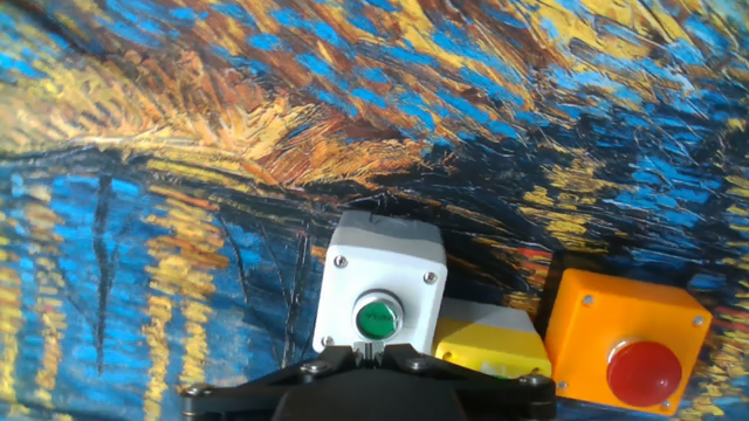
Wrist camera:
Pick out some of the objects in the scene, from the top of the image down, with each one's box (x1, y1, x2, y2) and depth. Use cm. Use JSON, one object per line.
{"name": "orange red button box", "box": [544, 269, 712, 415], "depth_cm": 30.9}
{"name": "yellow button box", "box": [433, 298, 551, 378], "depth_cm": 33.1}

